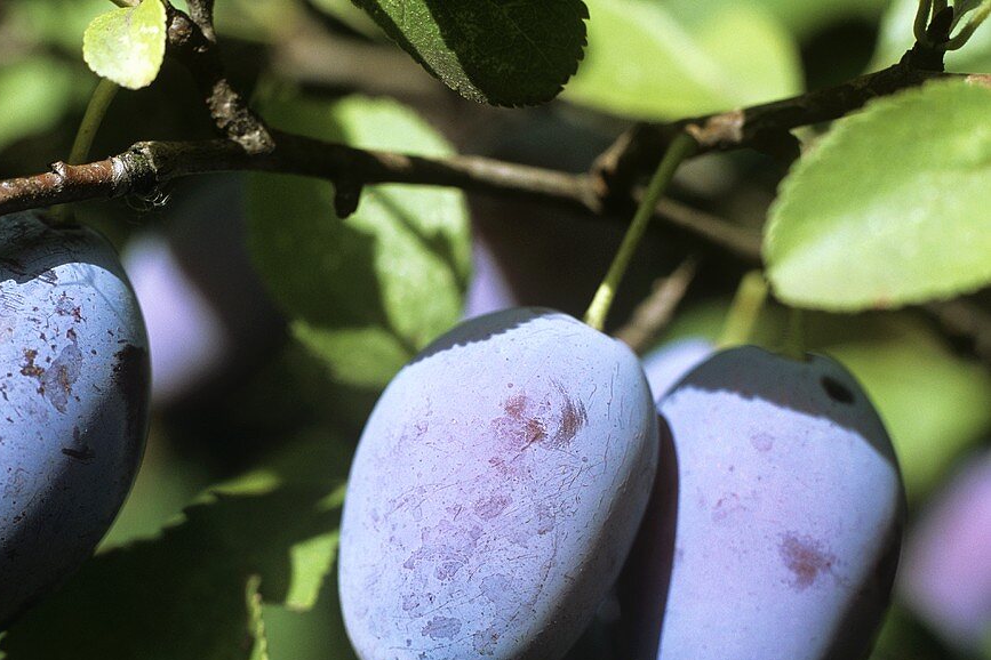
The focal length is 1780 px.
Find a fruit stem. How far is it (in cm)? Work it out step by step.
Pixel: (638, 227)
Endpoints: (590, 323), (686, 135)
Apparent size = sqrt((686 - 590)^2 + (323 - 135)^2) = 211 px
Physical size: about 2.0 cm
Distance from the camera = focal length * physical size / apparent size = 1780 * 2.0 / 211 = 16.9 cm
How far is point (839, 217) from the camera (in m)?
0.15
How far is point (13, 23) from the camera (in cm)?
25.5
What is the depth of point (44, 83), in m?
0.25
